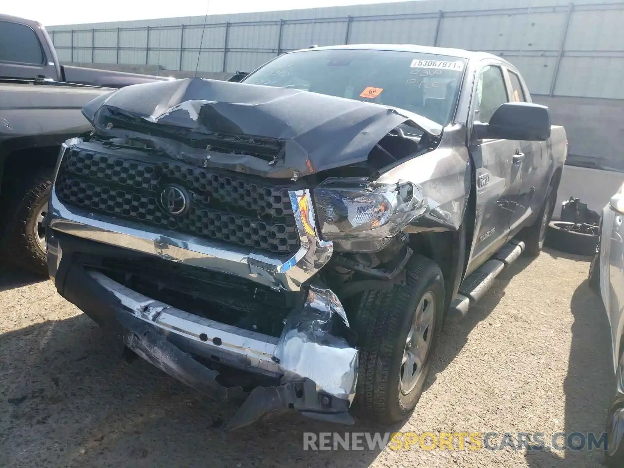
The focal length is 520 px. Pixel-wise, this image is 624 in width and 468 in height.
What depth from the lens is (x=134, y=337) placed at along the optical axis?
2.26 m

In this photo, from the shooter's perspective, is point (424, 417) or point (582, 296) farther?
point (582, 296)

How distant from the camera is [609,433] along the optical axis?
250 cm

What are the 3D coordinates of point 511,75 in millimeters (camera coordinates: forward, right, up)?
(4523, 1731, 1379)

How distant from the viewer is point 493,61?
403 centimetres

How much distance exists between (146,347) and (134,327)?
106 mm

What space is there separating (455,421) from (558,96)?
40.9ft

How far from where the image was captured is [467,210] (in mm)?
3035

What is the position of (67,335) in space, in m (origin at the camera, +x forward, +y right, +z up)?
(3.29, -1.54, -0.64)

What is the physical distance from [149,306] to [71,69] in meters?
5.46

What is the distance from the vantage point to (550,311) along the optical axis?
4.58 meters

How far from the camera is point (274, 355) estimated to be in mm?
2000

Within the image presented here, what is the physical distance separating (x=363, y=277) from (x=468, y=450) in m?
1.08

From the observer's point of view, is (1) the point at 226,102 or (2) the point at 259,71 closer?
(1) the point at 226,102

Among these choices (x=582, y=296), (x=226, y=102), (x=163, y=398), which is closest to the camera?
(x=226, y=102)

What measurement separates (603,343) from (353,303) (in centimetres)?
264

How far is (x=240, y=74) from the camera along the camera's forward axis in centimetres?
438

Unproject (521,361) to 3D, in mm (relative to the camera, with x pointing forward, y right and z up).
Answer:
(3600, 1445, -882)

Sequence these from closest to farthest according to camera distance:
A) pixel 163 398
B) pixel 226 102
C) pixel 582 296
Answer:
pixel 226 102 → pixel 163 398 → pixel 582 296

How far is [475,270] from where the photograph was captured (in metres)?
3.97

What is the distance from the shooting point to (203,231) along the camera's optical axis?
2.18 meters

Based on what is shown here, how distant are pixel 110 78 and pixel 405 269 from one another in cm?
565

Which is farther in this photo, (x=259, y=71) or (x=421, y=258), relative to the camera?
(x=259, y=71)
